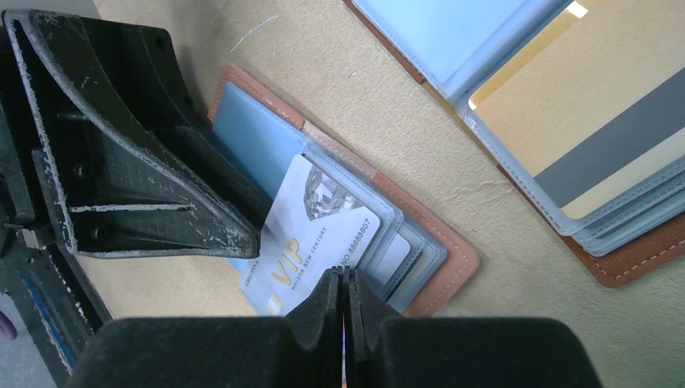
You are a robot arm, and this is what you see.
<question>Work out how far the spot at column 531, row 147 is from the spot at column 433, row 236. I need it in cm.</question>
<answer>5.5</answer>
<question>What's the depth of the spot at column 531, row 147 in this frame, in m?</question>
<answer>0.115</answer>
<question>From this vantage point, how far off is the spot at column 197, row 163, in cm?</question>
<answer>17.7</answer>
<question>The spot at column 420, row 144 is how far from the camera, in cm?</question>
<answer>15.0</answer>
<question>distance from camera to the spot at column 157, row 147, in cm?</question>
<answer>15.0</answer>
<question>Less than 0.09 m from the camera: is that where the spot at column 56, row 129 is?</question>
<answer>No.</answer>
